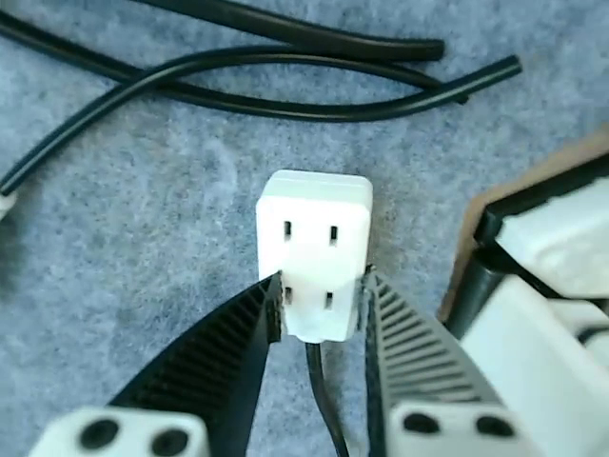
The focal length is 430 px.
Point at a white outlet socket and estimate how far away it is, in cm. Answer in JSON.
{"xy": [314, 224], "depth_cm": 13.2}
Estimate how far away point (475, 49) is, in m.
0.13
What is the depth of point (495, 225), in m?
0.15
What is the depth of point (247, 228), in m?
0.15
